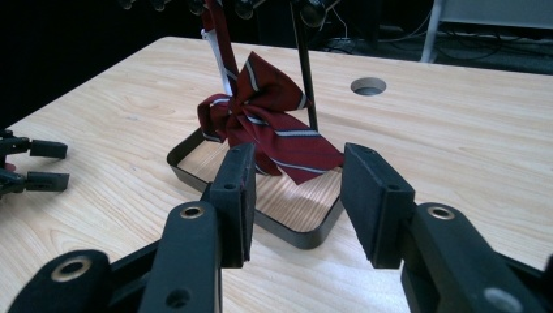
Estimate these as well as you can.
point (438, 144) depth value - 308 millimetres
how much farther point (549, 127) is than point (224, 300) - 71 millimetres
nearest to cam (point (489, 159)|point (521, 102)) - point (489, 159)
